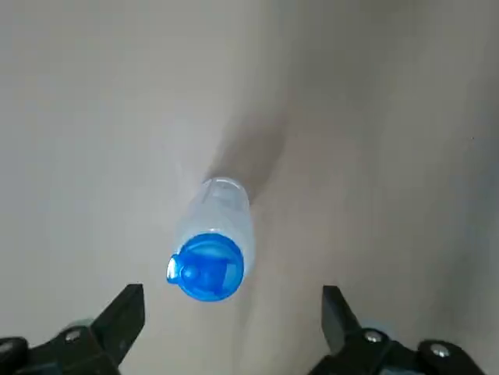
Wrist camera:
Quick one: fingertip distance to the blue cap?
about 11.7 centimetres
